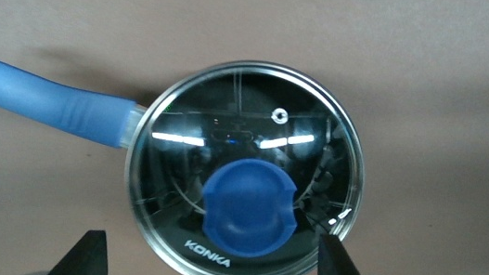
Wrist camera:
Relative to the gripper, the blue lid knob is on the right.
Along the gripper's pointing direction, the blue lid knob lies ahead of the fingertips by 55 mm.
